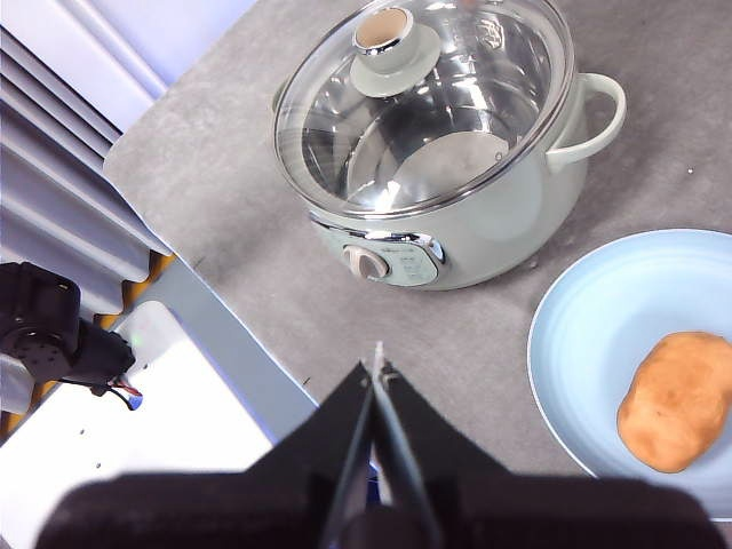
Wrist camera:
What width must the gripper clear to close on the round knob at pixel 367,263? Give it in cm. 4.0 cm
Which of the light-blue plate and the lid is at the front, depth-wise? The light-blue plate
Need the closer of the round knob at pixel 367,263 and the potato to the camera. The potato
